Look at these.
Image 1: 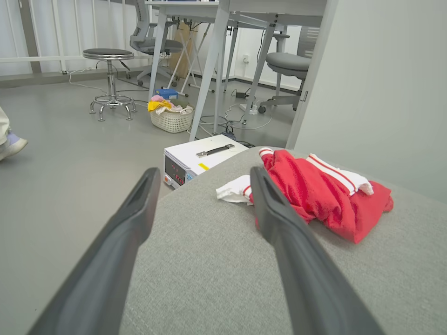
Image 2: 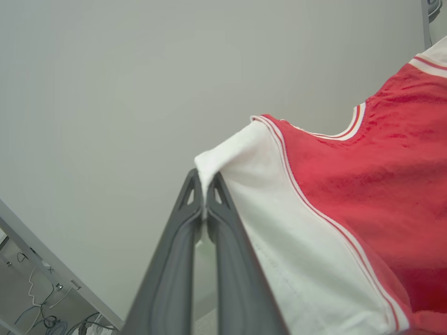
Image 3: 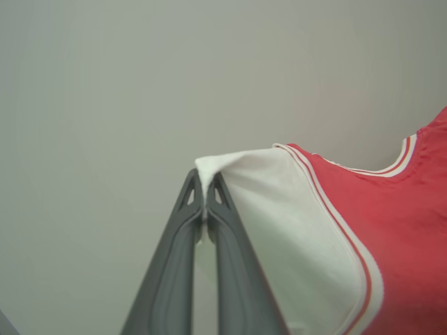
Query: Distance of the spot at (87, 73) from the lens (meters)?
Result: 0.29 m
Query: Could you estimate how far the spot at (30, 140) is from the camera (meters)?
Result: 0.28 m
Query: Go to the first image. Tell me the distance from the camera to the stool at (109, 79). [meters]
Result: 1.46 m
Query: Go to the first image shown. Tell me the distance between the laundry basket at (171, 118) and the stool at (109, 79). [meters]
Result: 0.57 m
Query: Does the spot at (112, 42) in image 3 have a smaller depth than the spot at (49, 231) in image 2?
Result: yes
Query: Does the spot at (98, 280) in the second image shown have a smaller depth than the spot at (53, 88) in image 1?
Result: yes
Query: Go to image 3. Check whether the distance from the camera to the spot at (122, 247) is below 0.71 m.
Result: yes
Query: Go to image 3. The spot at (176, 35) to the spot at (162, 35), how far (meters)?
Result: 0.02 m
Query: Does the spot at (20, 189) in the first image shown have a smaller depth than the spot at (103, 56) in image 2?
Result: no
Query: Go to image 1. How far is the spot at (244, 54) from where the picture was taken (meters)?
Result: 3.09 m
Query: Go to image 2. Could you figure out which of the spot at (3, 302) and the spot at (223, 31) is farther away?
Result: the spot at (3, 302)
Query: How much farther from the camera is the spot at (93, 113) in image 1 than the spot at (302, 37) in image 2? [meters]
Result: 1.08 m
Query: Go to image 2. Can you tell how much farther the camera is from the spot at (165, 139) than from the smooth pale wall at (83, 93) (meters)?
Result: 0.09 m
